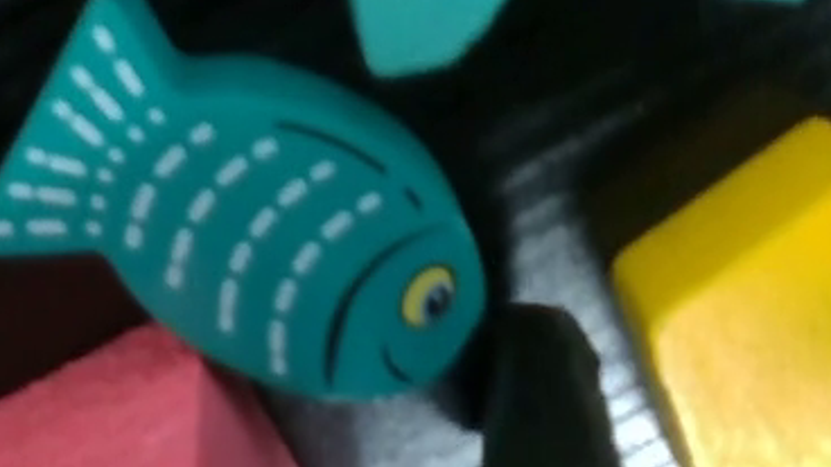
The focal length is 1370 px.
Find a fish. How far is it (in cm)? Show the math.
Position in the image: (278, 222)
Edge pixels: (36, 102), (475, 329)
Apparent size = sqrt((475 - 36)^2 + (329 - 102)^2) = 494 px
True size ≈ 4.0 cm
Depth = focal length * true size / apparent size = 1370 * 4.0 / 494 = 11.1 cm
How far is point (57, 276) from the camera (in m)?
0.118
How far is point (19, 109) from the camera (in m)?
0.114
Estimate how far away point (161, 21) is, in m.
0.113
